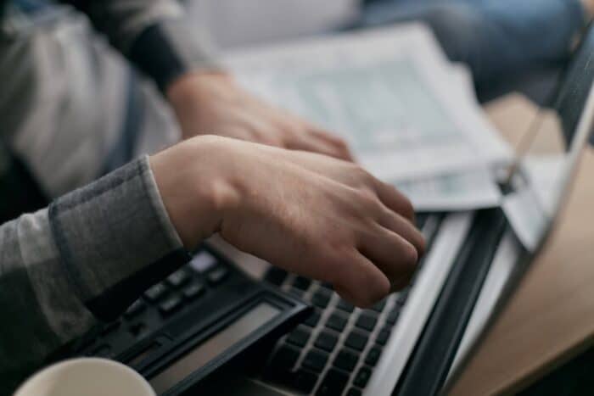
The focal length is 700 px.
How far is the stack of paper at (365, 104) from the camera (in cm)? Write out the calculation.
Edges: (271, 46), (497, 206)
True span: about 30.3 cm
Apparent span = sqrt((497 - 271)^2 + (206 - 46)^2) = 277 px
Distance = focal length * true span / apparent span = 700 * 30.3 / 277 = 76.6 cm
